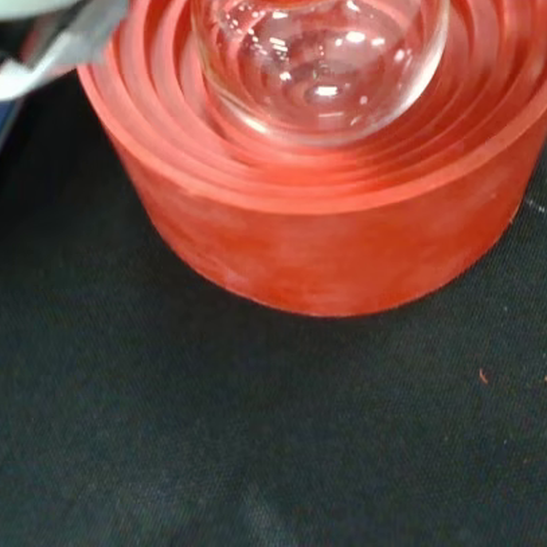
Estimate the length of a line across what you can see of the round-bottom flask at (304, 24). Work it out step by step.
Physical span ≈ 4.8 cm
Endpoints: (194, 24), (445, 24)
Apparent span = 445 - 194 = 251 px
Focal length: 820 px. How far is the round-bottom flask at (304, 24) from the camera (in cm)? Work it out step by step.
Depth = focal length · physical span / apparent span = 820 · 4.8 / 251 = 15.7 cm
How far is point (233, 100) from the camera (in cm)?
16.0
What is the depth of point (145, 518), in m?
0.160
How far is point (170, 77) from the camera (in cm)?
16.2
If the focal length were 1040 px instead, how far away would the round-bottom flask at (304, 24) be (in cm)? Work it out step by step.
Depth = focal length · physical span / apparent span = 1040 · 4.8 / 251 = 19.9 cm
